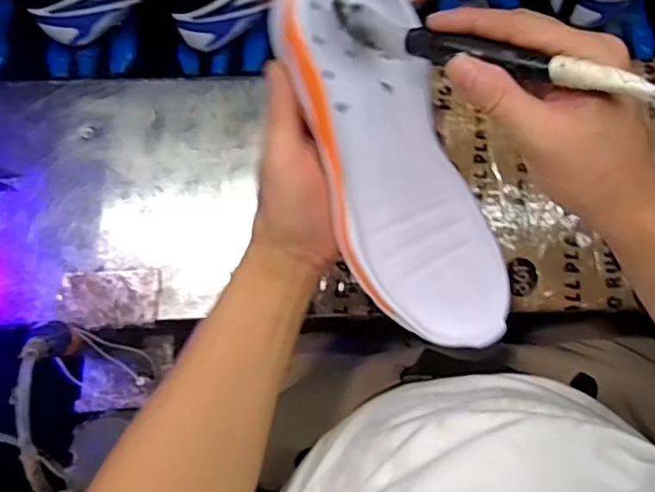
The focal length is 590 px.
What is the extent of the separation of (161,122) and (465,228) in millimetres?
331

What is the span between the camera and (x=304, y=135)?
35.8 cm

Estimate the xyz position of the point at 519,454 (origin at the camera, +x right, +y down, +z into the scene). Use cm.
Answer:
(10.6, 11.2, 32.8)

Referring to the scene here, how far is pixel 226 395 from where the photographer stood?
37.3cm

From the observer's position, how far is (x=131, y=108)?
579 mm

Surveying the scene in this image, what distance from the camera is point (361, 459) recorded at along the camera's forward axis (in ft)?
1.217

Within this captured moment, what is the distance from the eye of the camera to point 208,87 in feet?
1.891

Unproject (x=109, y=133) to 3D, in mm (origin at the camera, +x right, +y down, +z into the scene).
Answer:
(-207, -111, 579)

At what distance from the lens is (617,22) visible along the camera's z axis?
59.5 centimetres

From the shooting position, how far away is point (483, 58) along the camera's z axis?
0.929 feet

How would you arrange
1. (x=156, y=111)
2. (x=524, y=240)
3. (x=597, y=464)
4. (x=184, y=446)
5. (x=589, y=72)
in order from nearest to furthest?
1. (x=589, y=72)
2. (x=597, y=464)
3. (x=184, y=446)
4. (x=524, y=240)
5. (x=156, y=111)

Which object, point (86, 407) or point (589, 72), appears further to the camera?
point (86, 407)

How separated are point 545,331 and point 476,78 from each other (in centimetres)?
38.3

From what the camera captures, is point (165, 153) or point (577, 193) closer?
point (577, 193)

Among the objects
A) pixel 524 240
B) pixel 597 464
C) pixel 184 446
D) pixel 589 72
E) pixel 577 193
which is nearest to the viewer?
pixel 589 72

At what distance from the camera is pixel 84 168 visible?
1.883 ft

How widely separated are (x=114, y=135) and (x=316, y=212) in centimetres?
29.5

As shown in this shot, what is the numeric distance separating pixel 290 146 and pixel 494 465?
8.29 inches

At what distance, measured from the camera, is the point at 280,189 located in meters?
0.359

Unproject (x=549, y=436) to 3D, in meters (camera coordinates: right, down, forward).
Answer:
(0.127, 0.107, 0.340)

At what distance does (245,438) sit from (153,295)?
0.207 metres

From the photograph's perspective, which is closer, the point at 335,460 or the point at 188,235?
the point at 335,460

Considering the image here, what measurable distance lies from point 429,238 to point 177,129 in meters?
0.301
